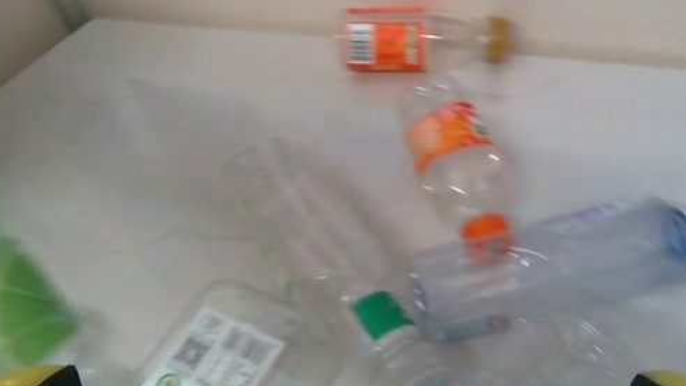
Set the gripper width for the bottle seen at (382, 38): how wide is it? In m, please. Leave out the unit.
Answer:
0.056
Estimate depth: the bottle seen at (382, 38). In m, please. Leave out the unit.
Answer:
0.501
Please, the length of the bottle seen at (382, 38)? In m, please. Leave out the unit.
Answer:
0.154
